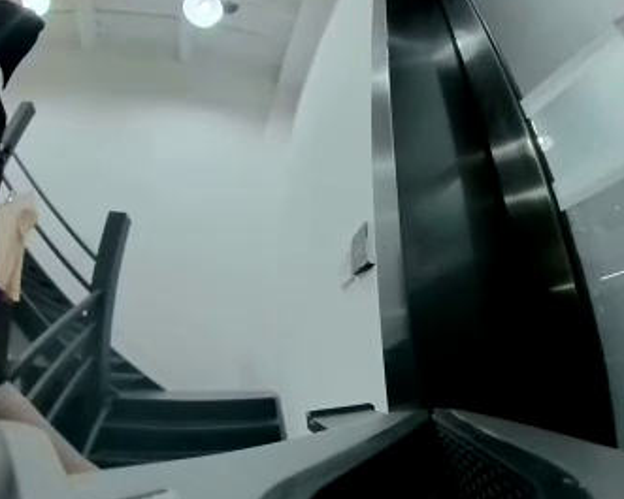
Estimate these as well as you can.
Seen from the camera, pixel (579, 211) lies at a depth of 10.7 inches.
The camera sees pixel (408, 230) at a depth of 13.4 inches.
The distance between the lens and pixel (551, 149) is 12.8 inches.
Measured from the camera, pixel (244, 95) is 182.5 inches away.
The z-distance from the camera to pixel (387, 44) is 20.0 inches.
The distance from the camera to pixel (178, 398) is 77.2 inches.
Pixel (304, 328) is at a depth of 45.2 inches.
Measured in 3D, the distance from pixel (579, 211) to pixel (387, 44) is 19.3 inches.
